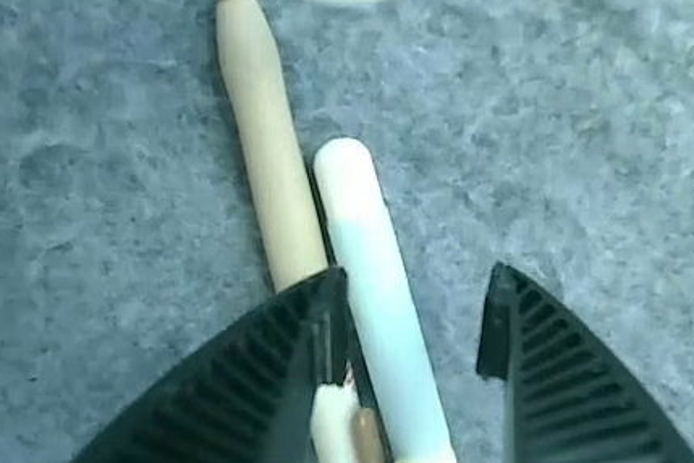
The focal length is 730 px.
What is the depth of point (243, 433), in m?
0.089
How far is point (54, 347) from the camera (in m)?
0.147
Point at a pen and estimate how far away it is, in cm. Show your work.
Position in the image: (361, 230)
Endpoints: (363, 349), (421, 333)
Size in the image = √((421 − 363)² + (349 − 333)²) = 60 px
Physical size ≈ 1.2 cm
Depth = focal length × physical size ÷ size in the image = 730 × 1.2 ÷ 60 = 14.6 cm
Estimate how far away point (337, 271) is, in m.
0.124
